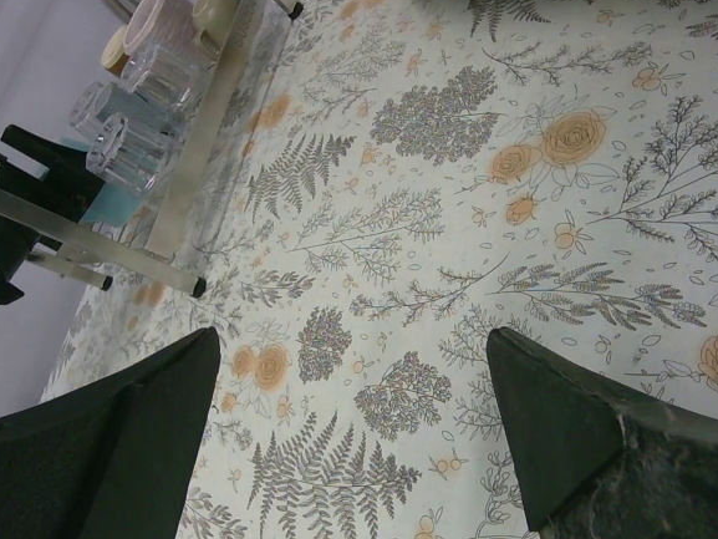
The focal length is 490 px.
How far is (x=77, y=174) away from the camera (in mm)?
506

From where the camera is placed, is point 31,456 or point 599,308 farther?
point 599,308

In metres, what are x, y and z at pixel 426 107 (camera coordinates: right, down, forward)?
(0.056, -0.136, 0.411)

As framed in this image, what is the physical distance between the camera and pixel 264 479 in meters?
0.371

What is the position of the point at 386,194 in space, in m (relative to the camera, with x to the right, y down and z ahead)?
(0.022, -0.061, 0.402)

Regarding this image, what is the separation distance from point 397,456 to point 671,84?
0.277 m

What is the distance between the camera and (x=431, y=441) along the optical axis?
296 mm

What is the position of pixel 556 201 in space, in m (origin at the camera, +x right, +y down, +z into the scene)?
(0.122, -0.042, 0.302)

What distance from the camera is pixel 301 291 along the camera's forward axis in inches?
16.72

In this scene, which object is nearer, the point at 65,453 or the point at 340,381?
the point at 65,453

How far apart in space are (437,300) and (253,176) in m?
0.310

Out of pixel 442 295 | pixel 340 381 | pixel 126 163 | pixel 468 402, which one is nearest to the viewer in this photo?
pixel 468 402

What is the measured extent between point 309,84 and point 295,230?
19.3 cm

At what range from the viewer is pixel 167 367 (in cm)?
10.8

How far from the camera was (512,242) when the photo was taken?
0.312 m

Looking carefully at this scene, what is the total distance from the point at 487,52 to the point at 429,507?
33.5 cm

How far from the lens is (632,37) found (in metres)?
0.310

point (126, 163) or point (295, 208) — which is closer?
point (295, 208)

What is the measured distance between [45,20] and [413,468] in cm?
87.0

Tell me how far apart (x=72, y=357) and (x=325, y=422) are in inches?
20.64

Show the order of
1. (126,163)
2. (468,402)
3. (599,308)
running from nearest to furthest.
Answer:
(599,308) < (468,402) < (126,163)

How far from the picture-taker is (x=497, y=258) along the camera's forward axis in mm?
314

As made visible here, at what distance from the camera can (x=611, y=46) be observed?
318 mm
